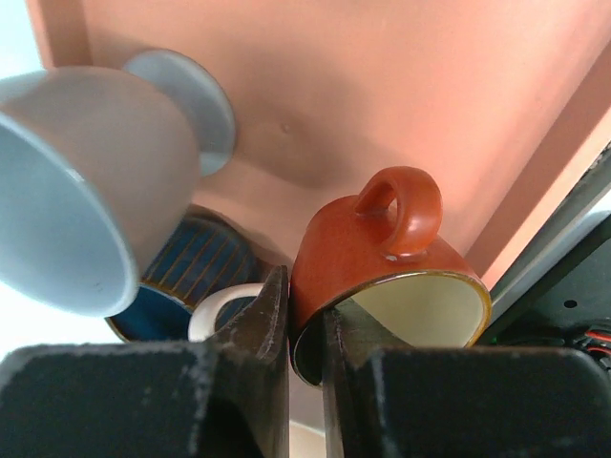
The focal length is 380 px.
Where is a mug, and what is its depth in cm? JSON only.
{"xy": [378, 255], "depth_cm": 10.5}
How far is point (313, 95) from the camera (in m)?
0.167
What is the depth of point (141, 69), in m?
0.175
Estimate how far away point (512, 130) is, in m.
0.150
